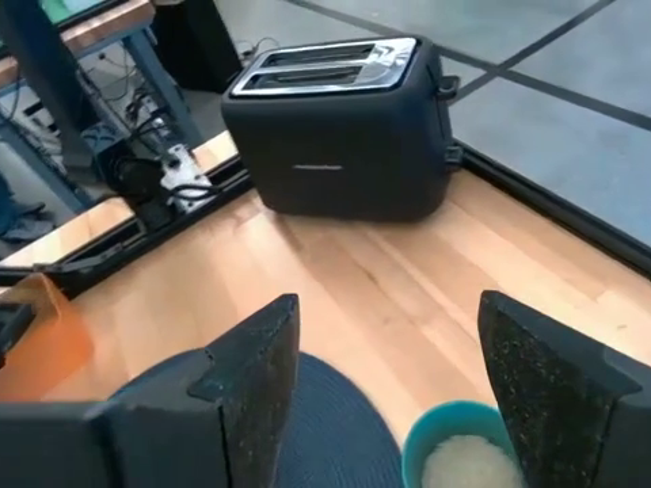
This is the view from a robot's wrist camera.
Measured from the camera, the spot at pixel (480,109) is 2.0 m away.
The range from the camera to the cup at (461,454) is 0.3 m.
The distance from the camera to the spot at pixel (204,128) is 2.6 m.
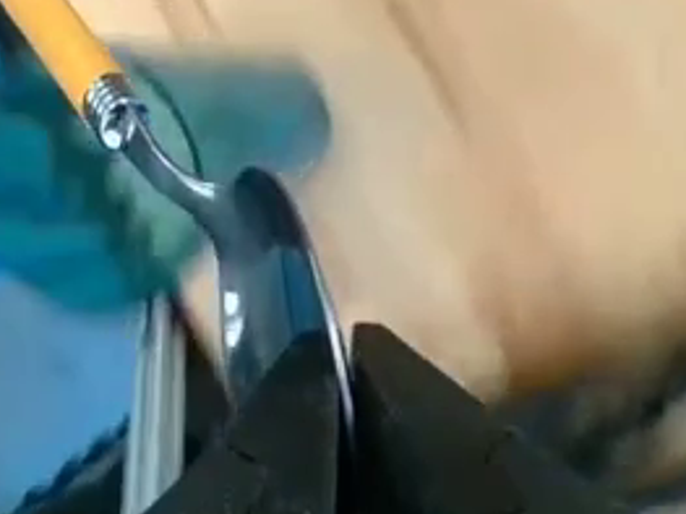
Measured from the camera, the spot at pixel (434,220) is 0.4 m away.
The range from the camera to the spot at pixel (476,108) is 0.4 m.
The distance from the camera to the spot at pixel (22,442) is 1.6 m.
